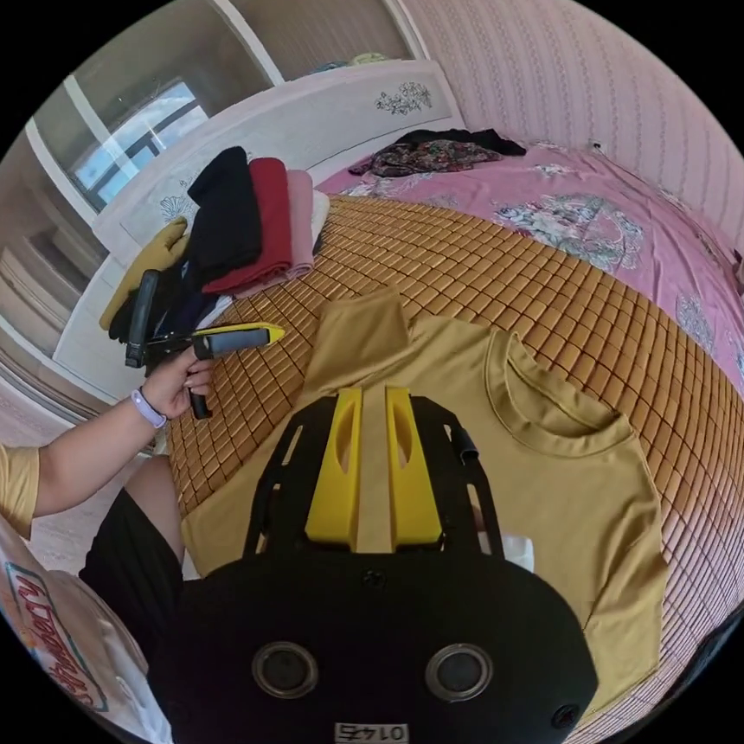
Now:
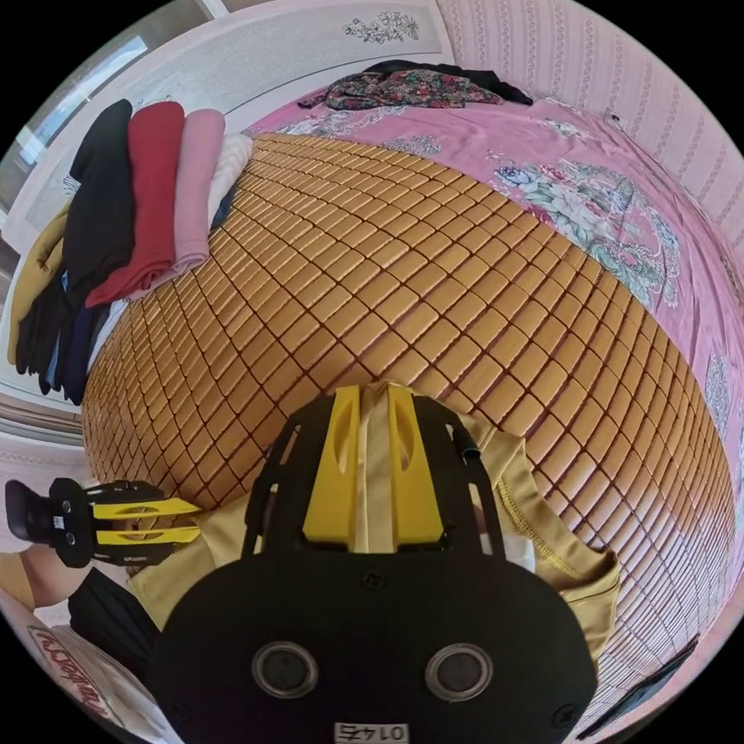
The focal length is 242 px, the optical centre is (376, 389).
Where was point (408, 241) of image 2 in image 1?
[444, 255]
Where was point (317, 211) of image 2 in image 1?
[388, 243]
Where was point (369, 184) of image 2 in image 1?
[417, 227]
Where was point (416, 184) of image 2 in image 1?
[446, 225]
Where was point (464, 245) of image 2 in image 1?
[476, 254]
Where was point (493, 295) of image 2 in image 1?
[495, 275]
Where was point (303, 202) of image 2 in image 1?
[377, 238]
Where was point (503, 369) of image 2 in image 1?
[504, 307]
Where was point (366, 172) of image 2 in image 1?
[414, 220]
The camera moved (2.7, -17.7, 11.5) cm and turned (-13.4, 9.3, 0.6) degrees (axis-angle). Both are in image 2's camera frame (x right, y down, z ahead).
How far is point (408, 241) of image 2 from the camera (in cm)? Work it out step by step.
Match in image 1: (444, 255)
Lens distortion: too large to triangulate
Depth ≈ 23.0 cm
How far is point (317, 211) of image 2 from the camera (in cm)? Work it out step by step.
Match in image 1: (388, 243)
Lens distortion: too large to triangulate
Depth ≈ 26.2 cm
